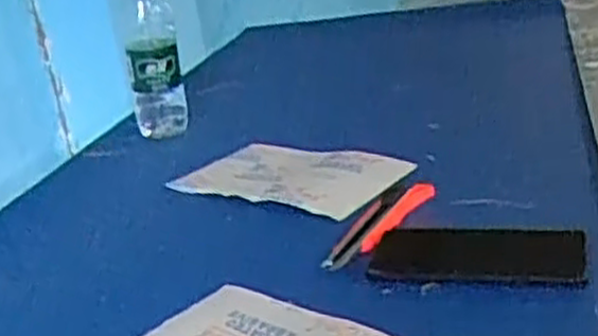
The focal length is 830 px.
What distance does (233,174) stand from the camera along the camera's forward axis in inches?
35.78

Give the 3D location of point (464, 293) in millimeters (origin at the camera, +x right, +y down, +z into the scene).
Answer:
(121, 91, 599)

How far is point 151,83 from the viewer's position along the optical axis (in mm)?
1064

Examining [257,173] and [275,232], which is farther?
[257,173]

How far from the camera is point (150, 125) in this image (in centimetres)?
110.4

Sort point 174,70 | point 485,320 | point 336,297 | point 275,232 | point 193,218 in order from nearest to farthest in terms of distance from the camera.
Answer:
point 485,320 < point 336,297 < point 275,232 < point 193,218 < point 174,70

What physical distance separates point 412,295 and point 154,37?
591 millimetres

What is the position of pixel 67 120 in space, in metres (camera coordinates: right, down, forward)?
(-0.669, -0.138, 2.418)

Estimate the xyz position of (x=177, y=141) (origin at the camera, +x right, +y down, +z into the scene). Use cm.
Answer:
(-16.6, -3.6, 113.9)

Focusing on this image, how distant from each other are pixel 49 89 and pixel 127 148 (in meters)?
1.339

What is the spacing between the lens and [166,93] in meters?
1.077

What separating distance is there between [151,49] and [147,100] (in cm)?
6.8

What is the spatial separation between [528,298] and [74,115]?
204.5 cm

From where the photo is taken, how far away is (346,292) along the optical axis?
2.048 ft

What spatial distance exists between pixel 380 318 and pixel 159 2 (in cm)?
62.5

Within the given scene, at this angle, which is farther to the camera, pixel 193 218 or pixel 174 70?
pixel 174 70

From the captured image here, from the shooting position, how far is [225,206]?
2.790 ft

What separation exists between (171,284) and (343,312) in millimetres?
292

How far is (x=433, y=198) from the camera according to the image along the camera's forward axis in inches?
30.86

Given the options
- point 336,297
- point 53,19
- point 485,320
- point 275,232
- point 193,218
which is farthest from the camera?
point 53,19

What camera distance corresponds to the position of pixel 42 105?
7.591 feet

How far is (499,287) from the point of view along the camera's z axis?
597 millimetres

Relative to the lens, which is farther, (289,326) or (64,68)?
(64,68)
